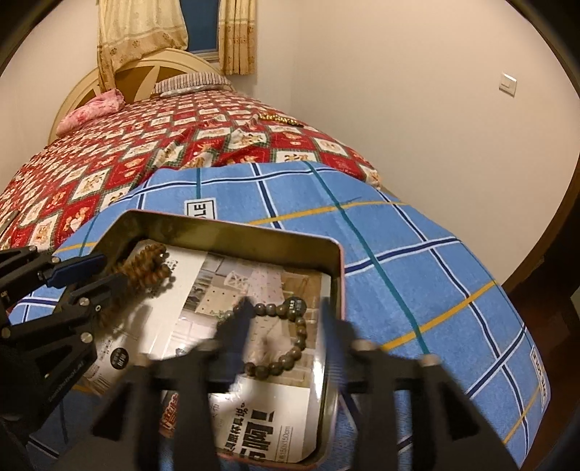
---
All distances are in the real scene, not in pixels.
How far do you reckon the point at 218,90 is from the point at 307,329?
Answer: Approx. 183.5 centimetres.
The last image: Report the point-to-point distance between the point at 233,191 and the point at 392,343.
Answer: Approx. 23.1 centimetres.
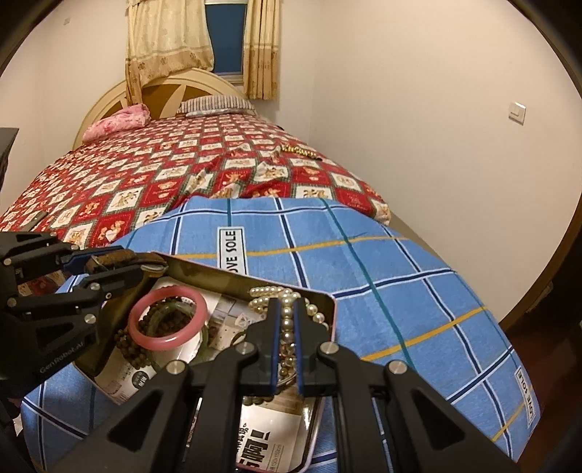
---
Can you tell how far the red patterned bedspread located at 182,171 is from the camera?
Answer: Approx. 47.3 centimetres.
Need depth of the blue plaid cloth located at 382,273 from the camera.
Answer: Approx. 25.3 centimetres.
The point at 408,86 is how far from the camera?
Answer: Approx. 92.1 centimetres.
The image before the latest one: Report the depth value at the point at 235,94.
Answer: Approx. 125.0 centimetres.
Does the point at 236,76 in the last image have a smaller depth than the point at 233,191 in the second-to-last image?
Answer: No.
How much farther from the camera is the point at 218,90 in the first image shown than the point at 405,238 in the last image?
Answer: 105.1 centimetres.
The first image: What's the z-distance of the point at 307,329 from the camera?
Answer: Approx. 15.2 centimetres.
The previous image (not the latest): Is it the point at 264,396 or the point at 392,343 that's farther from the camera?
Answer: The point at 392,343.
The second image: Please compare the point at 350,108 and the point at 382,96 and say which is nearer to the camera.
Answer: The point at 382,96.
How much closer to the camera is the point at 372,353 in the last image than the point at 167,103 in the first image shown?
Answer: 83.7 centimetres.
